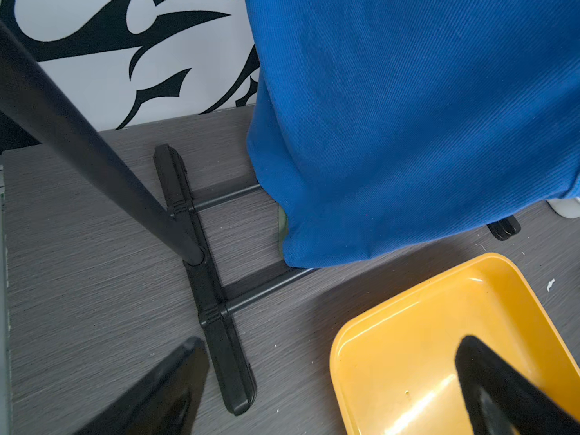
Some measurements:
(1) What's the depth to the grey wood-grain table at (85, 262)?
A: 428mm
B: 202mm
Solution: A
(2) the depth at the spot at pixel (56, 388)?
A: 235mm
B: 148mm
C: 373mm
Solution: C
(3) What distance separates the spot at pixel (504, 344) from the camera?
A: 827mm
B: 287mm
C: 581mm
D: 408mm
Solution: D
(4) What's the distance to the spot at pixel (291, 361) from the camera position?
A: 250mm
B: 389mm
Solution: B
